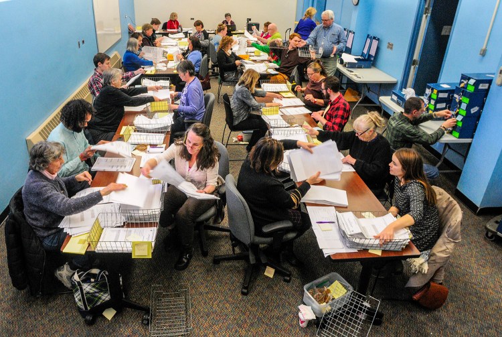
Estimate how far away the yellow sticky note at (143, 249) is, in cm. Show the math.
Edge pixels: (131, 249), (152, 249)
Real size ≈ 12.5 cm
Size in pixels = 152 − 131 = 21 px
Focal length ≈ 370 px
Depth = focal length × real size ÷ size in pixels = 370 × 12.5 ÷ 21 = 220.2 cm
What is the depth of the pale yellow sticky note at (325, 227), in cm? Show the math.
Edge pixels: (318, 225), (332, 224)
Real size ≈ 9.8 cm
Size in pixels = √((332 − 318)² + (225 − 224)²) = 14 px
Depth = focal length × real size ÷ size in pixels = 370 × 9.8 ÷ 14 = 259.0 cm
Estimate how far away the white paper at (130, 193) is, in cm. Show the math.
Edge pixels: (109, 194), (146, 202)
Real size ≈ 25.6 cm
Size in pixels = √((146 − 109)² + (202 − 194)²) = 38 px
Depth = focal length × real size ÷ size in pixels = 370 × 25.6 ÷ 38 = 249.3 cm
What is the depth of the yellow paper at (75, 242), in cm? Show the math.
Edge pixels: (61, 248), (87, 248)
Real size ≈ 15.7 cm
Size in pixels = 87 − 61 = 26 px
Depth = focal length × real size ÷ size in pixels = 370 × 15.7 ÷ 26 = 223.4 cm
